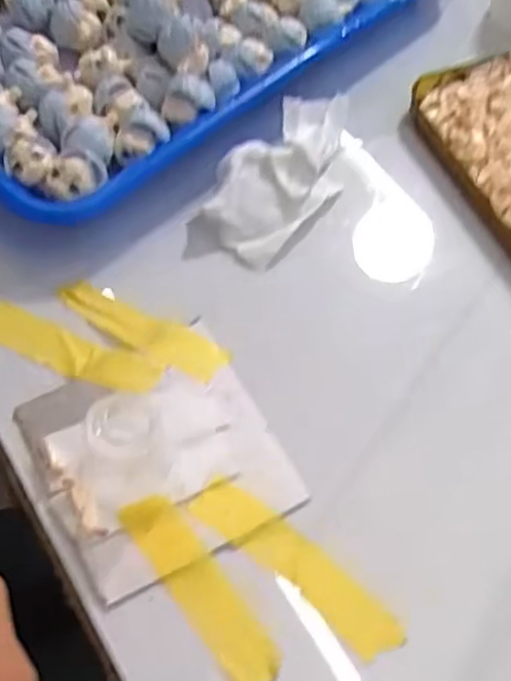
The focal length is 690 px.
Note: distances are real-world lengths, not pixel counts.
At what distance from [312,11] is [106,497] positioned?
28.4 cm

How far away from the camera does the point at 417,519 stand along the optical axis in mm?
267

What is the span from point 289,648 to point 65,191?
0.217 metres

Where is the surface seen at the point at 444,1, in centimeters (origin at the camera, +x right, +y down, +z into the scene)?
(11.8, -21.0, 45.0)

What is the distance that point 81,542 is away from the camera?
0.255 metres

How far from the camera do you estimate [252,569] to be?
25.7cm

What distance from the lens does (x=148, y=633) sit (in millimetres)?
243

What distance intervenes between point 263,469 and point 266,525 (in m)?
0.023

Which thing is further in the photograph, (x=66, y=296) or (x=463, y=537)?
(x=66, y=296)

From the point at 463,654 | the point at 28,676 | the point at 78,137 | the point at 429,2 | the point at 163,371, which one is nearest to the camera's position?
the point at 28,676

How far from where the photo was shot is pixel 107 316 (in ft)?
1.020

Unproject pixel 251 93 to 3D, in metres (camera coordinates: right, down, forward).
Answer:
(-0.002, -0.124, 0.363)

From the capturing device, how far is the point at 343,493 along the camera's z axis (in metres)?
0.273

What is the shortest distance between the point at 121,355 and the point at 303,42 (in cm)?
20.4

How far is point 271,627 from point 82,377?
130 millimetres

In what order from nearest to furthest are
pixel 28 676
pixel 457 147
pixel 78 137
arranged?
pixel 28 676
pixel 78 137
pixel 457 147

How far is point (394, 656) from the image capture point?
0.243 metres

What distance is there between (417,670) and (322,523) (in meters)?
0.063

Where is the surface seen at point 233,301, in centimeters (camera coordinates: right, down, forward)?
(-1.0, -1.8, 33.3)

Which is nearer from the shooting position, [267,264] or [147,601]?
[147,601]

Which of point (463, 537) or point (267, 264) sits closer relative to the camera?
point (463, 537)

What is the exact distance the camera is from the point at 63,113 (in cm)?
34.1

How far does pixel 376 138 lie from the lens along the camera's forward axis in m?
0.383
